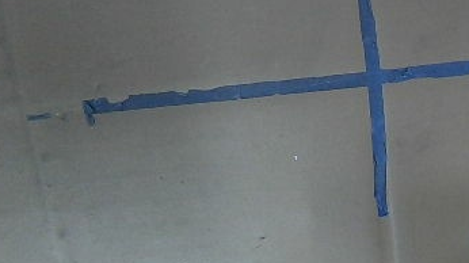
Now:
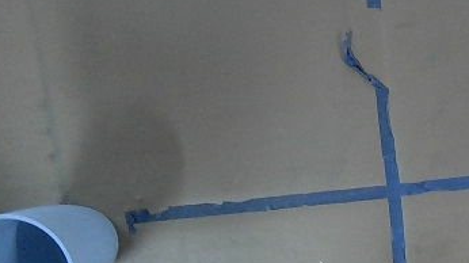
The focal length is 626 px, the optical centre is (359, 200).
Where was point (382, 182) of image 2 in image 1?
[362, 68]
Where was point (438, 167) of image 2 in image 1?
[422, 51]
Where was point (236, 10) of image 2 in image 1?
out of view
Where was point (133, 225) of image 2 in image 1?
[92, 115]
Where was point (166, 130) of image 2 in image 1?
[123, 9]
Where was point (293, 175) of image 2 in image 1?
[264, 60]
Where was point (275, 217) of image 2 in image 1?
[246, 107]
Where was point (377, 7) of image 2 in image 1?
out of view
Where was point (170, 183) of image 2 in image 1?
[130, 69]
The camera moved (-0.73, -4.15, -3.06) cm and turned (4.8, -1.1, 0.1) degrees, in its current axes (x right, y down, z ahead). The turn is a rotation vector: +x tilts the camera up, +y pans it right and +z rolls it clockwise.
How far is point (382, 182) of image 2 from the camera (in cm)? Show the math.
Match in image 1: (362, 68)
Lens distortion: small
With the camera's turn undone = (362, 68) rotated by (-4.8, 1.1, -0.1) degrees = (374, 122)
Shift in y = 122 - 182 = -60 px
Pixels from centre = 122 - 200 = -78 px
Depth = (focal length * move down - pixels from centre * move ahead) / shift = (626 * (-4.15) - (-78) * (-3.06)) / (-60) = (-2597.9 - 238.68) / (-60) = -2836.58 / (-60) = 47.3 cm
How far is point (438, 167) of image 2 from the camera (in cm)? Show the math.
Match in image 1: (422, 51)
Lens distortion: small
With the camera's turn undone = (422, 51) rotated by (-4.8, 1.1, -0.1) degrees = (433, 105)
Shift in y = 105 - 167 = -62 px
Pixels from centre = 105 - 200 = -95 px
Depth = (focal length * move down - pixels from centre * move ahead) / shift = (626 * (-4.15) - (-95) * (-3.06)) / (-62) = (-2597.9 - 290.7) / (-62) = -2888.6 / (-62) = 46.6 cm
